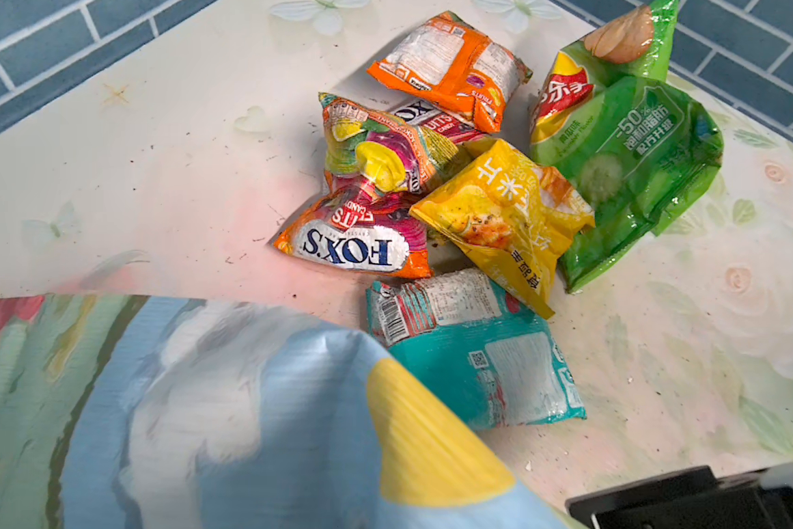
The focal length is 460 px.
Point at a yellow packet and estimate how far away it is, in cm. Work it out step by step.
Location: (507, 208)
Endpoints: (478, 266), (555, 168)
Apparent size = √((555 - 478)² + (266 - 168)²) = 125 px
True size ≈ 9.8 cm
Distance from the camera = focal length · true size / apparent size = 460 · 9.8 / 125 = 36.1 cm
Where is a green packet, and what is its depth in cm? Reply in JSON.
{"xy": [626, 134], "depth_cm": 36.7}
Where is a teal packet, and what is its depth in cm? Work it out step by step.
Location: (476, 345)
Endpoints: (408, 282), (557, 421)
Apparent size = √((557 - 408)² + (421 - 282)²) = 204 px
True size ≈ 14.4 cm
Distance from the camera = focal length · true size / apparent size = 460 · 14.4 / 204 = 32.5 cm
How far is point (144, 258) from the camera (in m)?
0.382
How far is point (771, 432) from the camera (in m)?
0.368
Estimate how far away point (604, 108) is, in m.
0.371
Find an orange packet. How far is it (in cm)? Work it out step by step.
Location: (449, 63)
Endpoints: (403, 39), (507, 102)
Apparent size = √((507 - 403)² + (102 - 39)²) = 122 px
True size ≈ 11.6 cm
Distance from the camera = focal length · true size / apparent size = 460 · 11.6 / 122 = 43.7 cm
